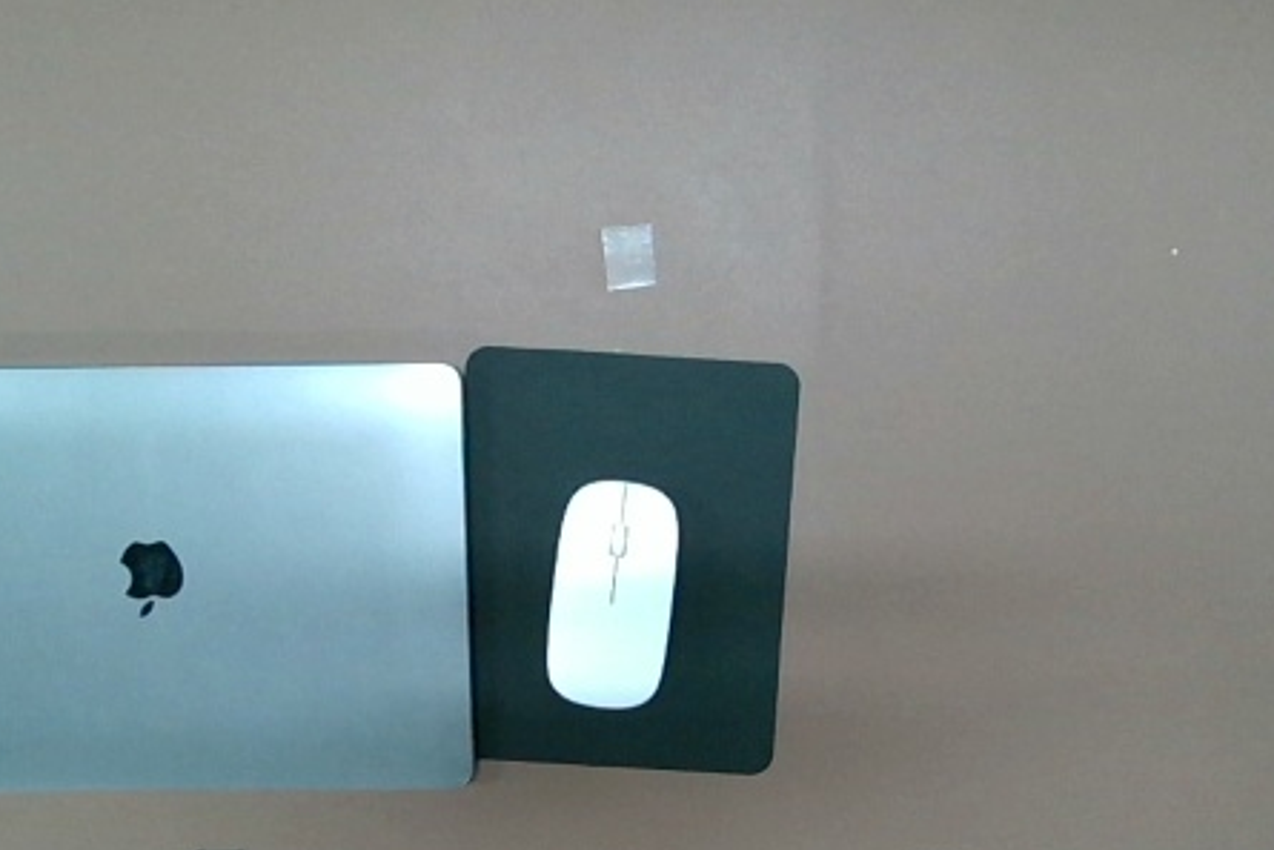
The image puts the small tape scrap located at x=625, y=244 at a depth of 0.532m.
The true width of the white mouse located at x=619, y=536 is 0.056m.
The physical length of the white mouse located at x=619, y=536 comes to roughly 0.110m.
